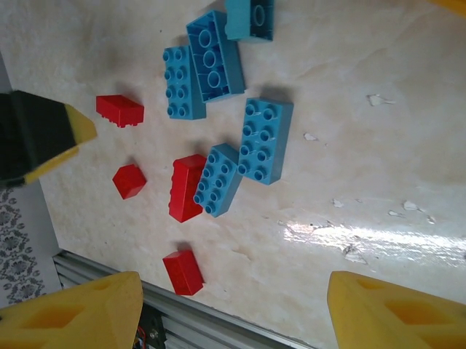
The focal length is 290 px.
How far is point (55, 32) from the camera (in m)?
0.41
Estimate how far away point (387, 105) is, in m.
0.18
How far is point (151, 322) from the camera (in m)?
0.44
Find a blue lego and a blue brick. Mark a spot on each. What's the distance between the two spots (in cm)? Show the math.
Blue lego: at (219, 183), depth ≈ 25.8 cm
Blue brick: at (215, 54), depth ≈ 22.3 cm
Difference across the image ≈ 10.1 cm
Depth difference = 25.8 - 22.3 = 3.5 cm
Total distance = √(difference across the image² + depth difference²) = √(10.1² + 3.5²) = 10.7 cm
